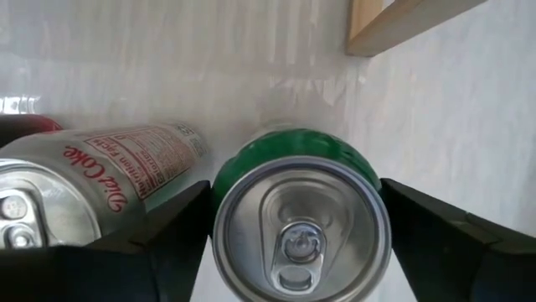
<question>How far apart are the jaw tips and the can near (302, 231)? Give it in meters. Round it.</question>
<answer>Around 0.03 m</answer>
